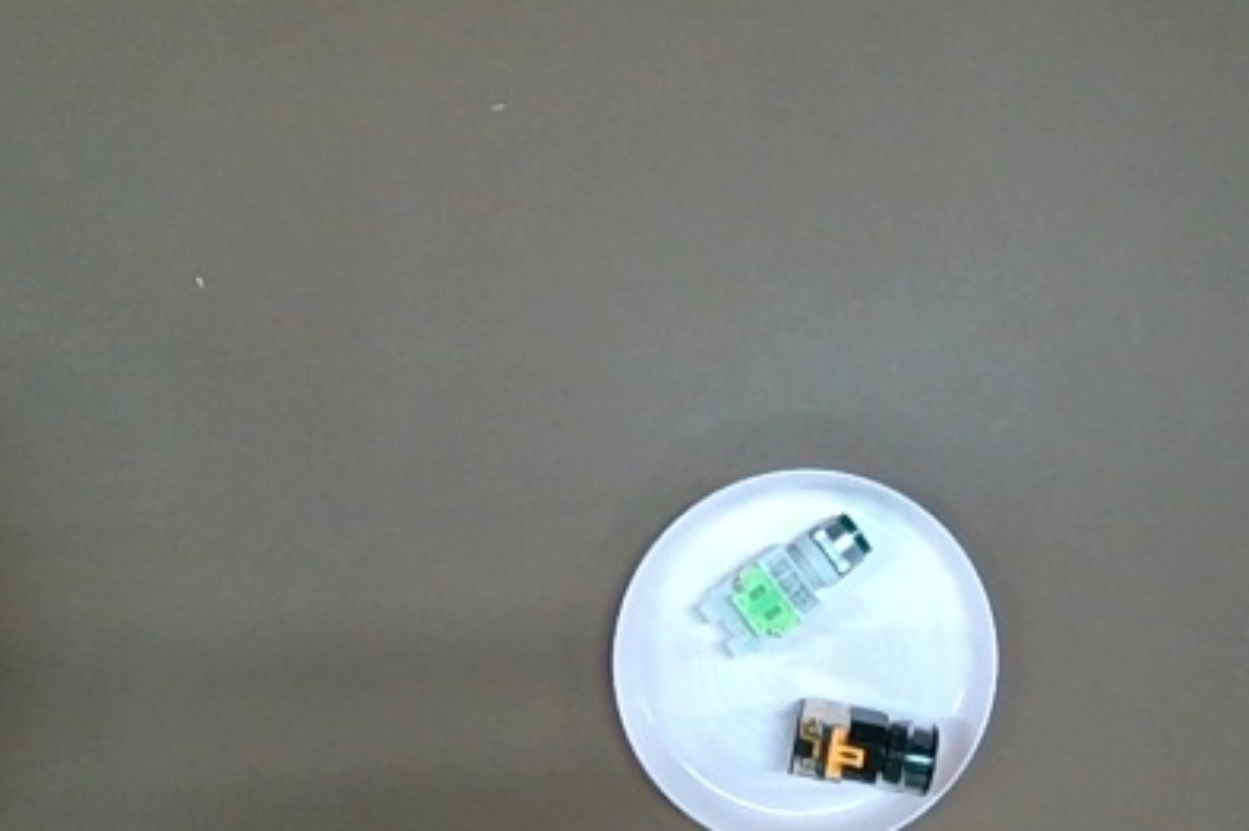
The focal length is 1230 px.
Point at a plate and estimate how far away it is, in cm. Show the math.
Location: (902, 639)
Edge pixels: (615, 660), (997, 660)
Apparent size = 997 - 615 = 382 px
Physical size ~ 18.5 cm
Distance = focal length * physical size / apparent size = 1230 * 18.5 / 382 = 59.6 cm
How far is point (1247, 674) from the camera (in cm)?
60.7
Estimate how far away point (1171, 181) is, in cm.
60.5
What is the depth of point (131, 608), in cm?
58.8
